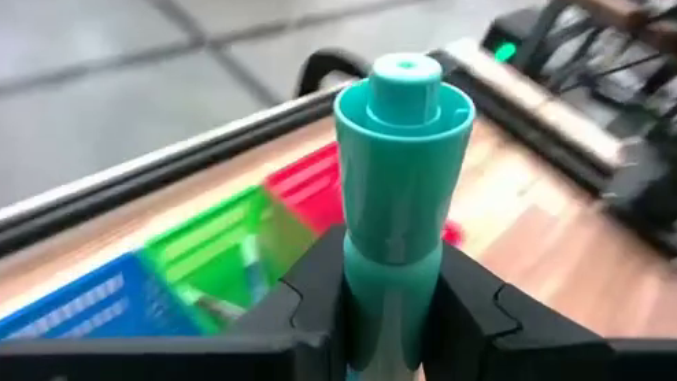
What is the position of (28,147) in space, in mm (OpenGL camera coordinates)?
(-995, 139, -1417)

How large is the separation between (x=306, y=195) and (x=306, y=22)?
2332mm

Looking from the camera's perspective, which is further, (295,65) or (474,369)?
(295,65)

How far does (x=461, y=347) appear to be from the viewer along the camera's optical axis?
0.226ft

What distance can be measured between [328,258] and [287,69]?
2130 millimetres

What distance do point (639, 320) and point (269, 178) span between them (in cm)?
41.3

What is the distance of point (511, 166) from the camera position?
1.939 ft

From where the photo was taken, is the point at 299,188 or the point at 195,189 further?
the point at 195,189

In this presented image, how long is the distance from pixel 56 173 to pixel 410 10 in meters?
2.478

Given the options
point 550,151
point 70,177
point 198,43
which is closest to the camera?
point 550,151

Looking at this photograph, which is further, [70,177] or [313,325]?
[70,177]

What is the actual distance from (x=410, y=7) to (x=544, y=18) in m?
1.687

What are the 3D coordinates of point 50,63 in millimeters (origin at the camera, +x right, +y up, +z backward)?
(-1115, 491, -1694)

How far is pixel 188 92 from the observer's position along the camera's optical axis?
1802 millimetres

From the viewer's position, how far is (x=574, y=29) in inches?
77.55

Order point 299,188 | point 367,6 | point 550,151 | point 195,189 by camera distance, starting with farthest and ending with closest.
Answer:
1. point 367,6
2. point 550,151
3. point 195,189
4. point 299,188

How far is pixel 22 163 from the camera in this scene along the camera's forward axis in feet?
4.505

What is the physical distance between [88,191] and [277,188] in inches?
6.26

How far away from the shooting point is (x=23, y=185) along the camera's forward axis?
1325mm

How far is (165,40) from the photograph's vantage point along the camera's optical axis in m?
2.008

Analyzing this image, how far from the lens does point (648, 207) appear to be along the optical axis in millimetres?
545

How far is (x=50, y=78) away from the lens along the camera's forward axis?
1.645 m

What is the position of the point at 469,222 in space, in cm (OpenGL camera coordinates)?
(14.6, -3.6, -49.6)
